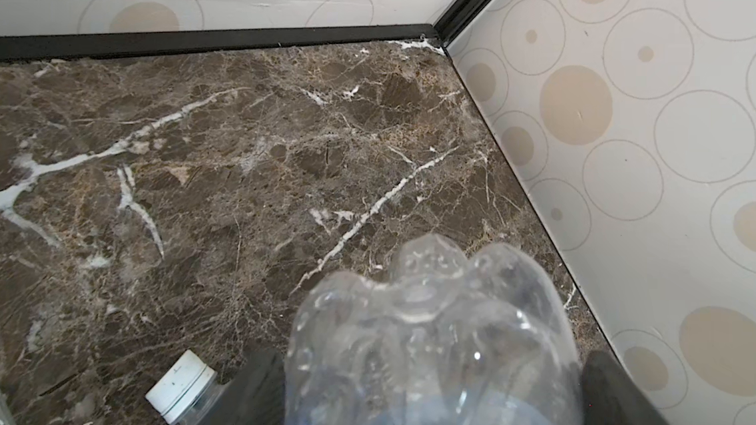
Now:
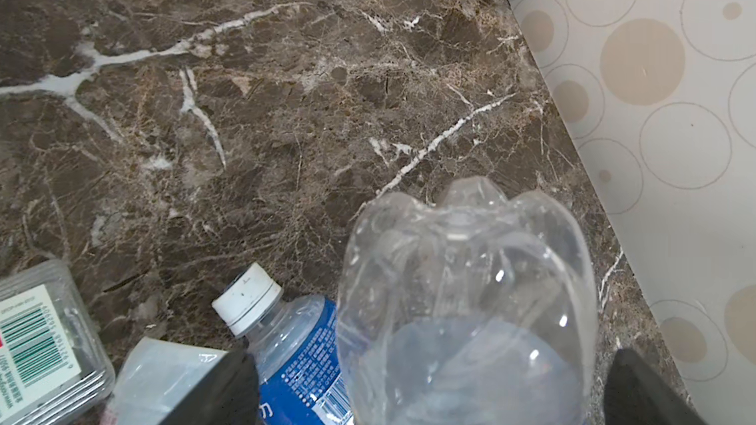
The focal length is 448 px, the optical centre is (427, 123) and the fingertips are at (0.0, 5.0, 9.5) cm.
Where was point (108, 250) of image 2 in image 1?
[45, 354]
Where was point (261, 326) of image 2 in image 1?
[194, 411]
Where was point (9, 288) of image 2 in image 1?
out of view
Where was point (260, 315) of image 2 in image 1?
[192, 401]
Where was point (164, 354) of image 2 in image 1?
out of view
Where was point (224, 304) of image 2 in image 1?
[156, 394]
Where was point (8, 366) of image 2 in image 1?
out of view
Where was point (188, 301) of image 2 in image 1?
[126, 394]
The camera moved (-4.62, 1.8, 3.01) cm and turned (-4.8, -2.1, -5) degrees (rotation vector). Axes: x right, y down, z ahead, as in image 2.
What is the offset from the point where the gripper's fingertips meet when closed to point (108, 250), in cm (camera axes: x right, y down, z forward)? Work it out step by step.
Match in image 1: (45, 354)
Lens distortion: small
With the camera's turn undone = (45, 354) rotated by (4.8, 2.1, 5) degrees = (69, 272)
Shift in x = 69 - 108 = -39 px
Pixels from centre = 69 - 427 = -358 px
Depth = (focal length × move right - pixels from centre × move ahead) / shift = (448 × (-4.62) - (-358) × 3.01) / (-39) = (-2069.76 - (-1077.58)) / (-39) = -992.18 / (-39) = 25.4 cm
Right of the camera ≈ -18.1 cm
Down from the camera ≈ 6.8 cm
Offset = (right, down, depth) - fingertips = (-18.1, 6.8, 25.4) - (0.0, 5.0, 9.5) = (-18.1, 1.8, 15.9) cm
Would closing now pinch that exact spot? no
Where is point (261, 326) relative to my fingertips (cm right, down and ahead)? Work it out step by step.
Match in image 1: (194, 411)
Lens distortion: small
With the camera's turn undone = (194, 411) rotated by (4.8, 2.1, 5) degrees = (204, 337)
Shift in x = 204 - 261 = -57 px
Pixels from centre = 204 - 427 = -223 px
Depth = (focal length × move right - pixels from centre × move ahead) / shift = (448 × (-4.62) - (-223) × 3.01) / (-57) = (-2069.76 - (-671.23)) / (-57) = -1398.53 / (-57) = 24.5 cm
Right of the camera ≈ -9.2 cm
Down from the camera ≈ 10.5 cm
Offset = (right, down, depth) - fingertips = (-9.2, 10.5, 24.5) - (0.0, 5.0, 9.5) = (-9.2, 5.5, 15.0) cm
Would closing now pinch that exact spot? no
